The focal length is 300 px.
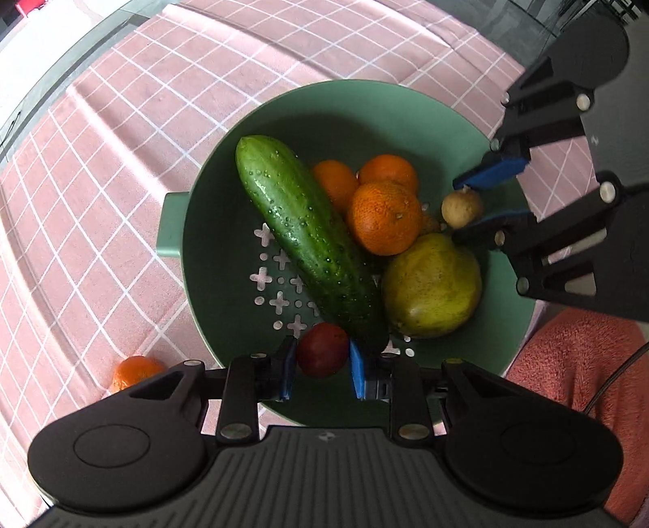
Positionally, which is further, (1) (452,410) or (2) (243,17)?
(2) (243,17)

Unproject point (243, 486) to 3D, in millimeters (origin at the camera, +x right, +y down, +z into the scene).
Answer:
(-14, 36, 41)

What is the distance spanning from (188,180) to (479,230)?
0.211 meters

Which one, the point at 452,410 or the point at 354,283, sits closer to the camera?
the point at 452,410

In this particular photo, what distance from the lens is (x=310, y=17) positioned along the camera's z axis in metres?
0.260

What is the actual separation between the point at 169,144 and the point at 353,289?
0.201 meters

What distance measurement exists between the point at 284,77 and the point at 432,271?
221 mm

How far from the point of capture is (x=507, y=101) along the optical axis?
0.118 m

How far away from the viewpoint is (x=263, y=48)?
24.3cm

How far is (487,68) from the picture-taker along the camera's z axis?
10.61 inches

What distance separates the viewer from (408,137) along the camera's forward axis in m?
0.189

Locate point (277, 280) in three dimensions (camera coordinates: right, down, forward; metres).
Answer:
(-0.034, 0.006, 0.213)

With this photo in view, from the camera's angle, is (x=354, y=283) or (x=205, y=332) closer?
(x=205, y=332)

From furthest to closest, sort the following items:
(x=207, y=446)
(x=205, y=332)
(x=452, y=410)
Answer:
(x=205, y=332) → (x=452, y=410) → (x=207, y=446)

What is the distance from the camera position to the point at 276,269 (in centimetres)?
21.3

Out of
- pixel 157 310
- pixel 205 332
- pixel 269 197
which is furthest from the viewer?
pixel 157 310

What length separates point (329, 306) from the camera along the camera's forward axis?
174mm

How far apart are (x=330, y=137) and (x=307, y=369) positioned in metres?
0.147

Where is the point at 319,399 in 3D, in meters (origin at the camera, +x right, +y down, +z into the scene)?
(-0.003, 0.066, 0.148)

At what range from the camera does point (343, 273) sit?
0.537 ft

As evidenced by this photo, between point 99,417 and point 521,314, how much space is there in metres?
0.192

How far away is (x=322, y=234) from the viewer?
6.12 inches

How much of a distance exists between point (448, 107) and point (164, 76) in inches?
10.86
